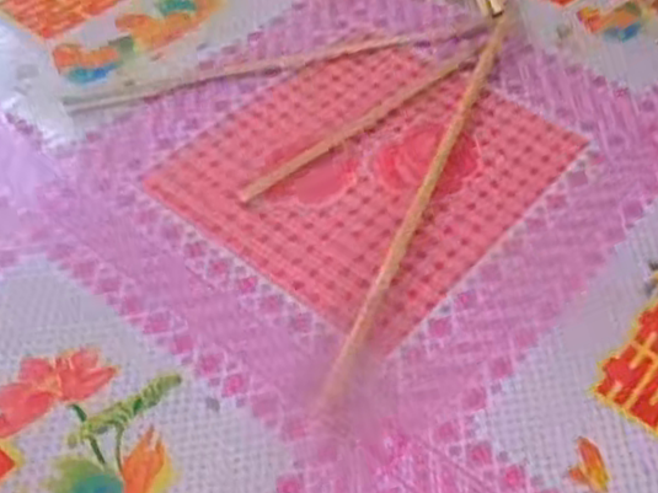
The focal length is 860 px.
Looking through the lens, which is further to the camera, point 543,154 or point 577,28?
point 577,28

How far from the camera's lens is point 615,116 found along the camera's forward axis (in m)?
0.744

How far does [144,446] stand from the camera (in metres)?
0.505

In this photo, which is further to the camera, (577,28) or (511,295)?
(577,28)

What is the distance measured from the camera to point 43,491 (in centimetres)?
48.2

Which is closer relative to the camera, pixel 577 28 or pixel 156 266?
pixel 156 266

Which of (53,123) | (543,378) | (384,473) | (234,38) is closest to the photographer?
(384,473)

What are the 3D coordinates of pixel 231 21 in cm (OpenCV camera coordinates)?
(-8.8, -20.4, 79.5)

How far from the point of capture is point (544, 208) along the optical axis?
0.664m

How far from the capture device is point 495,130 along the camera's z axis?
716mm

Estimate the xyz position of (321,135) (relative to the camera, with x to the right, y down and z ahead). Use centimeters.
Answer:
(-0.6, -8.9, 70.3)

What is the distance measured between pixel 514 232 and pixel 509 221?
0.040ft

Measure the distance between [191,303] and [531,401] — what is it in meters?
0.231

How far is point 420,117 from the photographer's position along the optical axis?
2.363ft

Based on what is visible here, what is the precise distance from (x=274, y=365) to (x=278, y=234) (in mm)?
114

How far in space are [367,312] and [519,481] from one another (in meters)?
0.147

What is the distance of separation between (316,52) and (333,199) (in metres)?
0.180

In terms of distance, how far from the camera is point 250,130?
698mm

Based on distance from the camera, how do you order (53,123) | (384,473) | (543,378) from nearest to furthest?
(384,473)
(543,378)
(53,123)

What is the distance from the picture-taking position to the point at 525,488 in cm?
50.4

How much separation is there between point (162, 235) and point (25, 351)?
12.5 centimetres

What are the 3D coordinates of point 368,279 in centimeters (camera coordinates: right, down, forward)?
(2.7, 2.3, 60.1)

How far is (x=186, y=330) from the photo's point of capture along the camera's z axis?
0.563 meters
